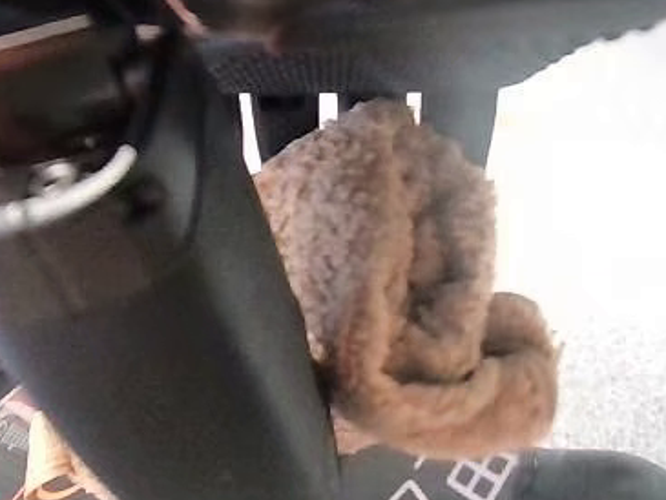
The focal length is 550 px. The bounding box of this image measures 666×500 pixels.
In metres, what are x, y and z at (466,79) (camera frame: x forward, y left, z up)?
(0.075, -0.018, 0.023)

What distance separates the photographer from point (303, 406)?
7.4 centimetres

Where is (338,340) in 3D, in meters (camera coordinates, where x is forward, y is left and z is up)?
(0.085, -0.001, -0.014)

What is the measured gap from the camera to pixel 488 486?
14.6 centimetres

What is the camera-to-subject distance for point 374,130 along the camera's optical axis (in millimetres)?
94

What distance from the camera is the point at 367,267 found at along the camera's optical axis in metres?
0.09

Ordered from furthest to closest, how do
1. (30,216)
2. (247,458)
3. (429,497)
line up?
(429,497)
(247,458)
(30,216)

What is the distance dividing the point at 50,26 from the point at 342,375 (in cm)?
5.9

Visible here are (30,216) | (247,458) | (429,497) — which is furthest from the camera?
(429,497)

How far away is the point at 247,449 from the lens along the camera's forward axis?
0.224ft

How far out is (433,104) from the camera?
102 millimetres

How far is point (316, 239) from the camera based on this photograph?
0.09 meters

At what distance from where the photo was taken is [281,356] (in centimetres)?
6.8

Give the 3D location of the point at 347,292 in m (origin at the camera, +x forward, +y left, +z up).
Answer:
(0.086, -0.002, -0.007)

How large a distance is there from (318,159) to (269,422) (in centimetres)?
4.7

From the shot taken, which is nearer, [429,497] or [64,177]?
[64,177]

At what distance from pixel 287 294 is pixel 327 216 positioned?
2.4 cm

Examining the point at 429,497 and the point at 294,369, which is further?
the point at 429,497

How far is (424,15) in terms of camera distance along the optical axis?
54 mm

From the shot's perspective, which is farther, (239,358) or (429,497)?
(429,497)

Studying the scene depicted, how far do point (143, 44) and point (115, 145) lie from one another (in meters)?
0.01

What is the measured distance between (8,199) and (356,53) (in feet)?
0.13

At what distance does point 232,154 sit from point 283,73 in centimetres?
2.0
